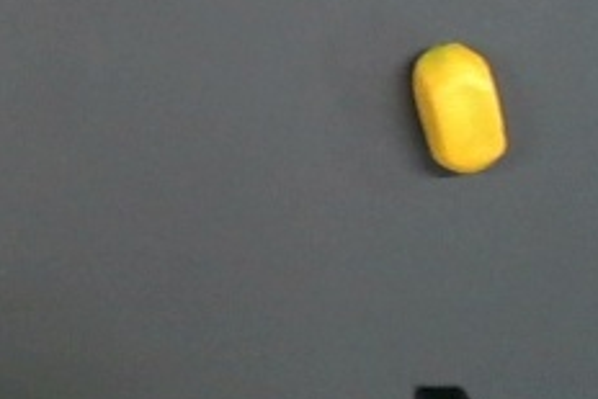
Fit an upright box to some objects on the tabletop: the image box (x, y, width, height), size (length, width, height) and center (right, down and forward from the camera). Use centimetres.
yellow object: [412, 44, 96, 131], [7.7, 4.6, 4.5], [9.5, -5.8, 62.9] cm

